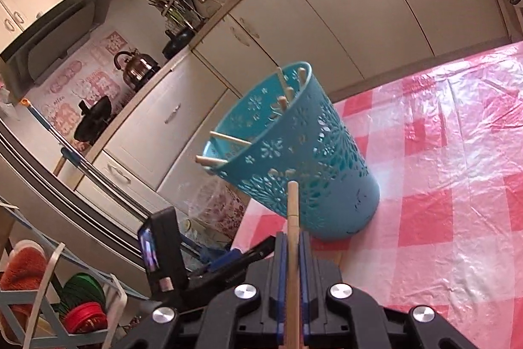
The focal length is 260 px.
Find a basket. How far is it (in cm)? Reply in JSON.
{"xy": [306, 168], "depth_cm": 20.6}
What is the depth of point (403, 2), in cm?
79.0
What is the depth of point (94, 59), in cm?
130.8
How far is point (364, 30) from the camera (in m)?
0.965
